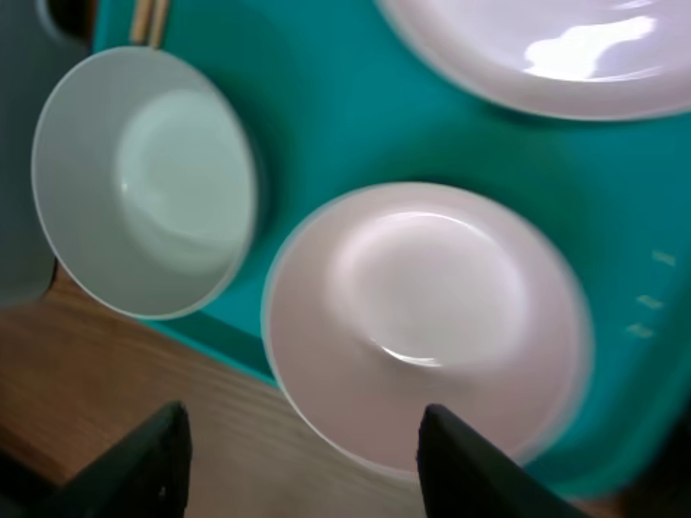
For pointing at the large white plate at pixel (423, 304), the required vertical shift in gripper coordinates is down.
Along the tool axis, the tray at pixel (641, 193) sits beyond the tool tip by 10.8 centimetres.
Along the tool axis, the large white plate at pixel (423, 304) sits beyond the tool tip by 11.4 centimetres.
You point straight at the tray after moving 13.4 centimetres to the right and 1.8 centimetres up.
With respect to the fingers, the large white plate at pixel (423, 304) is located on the right.
